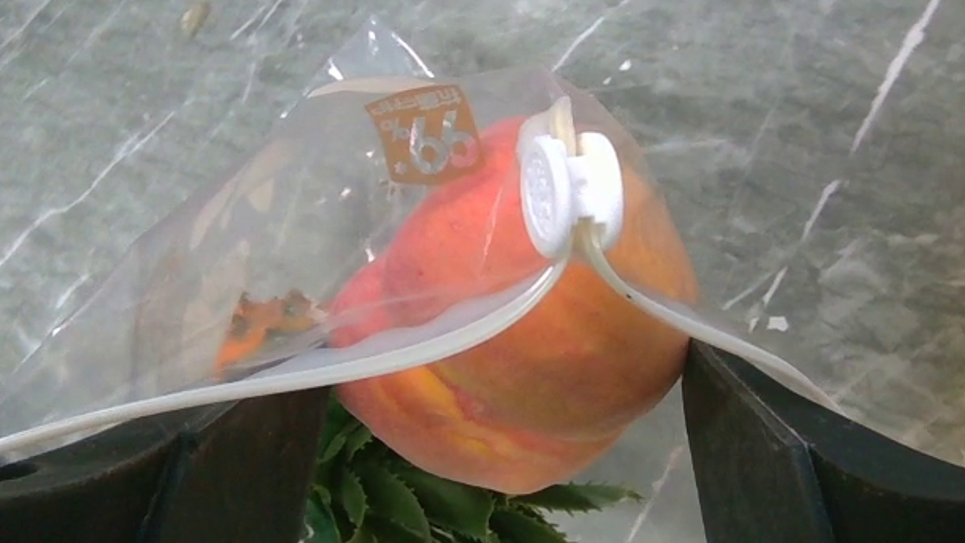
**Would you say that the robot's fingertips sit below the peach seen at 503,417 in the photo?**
no

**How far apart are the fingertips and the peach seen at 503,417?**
2 centimeters

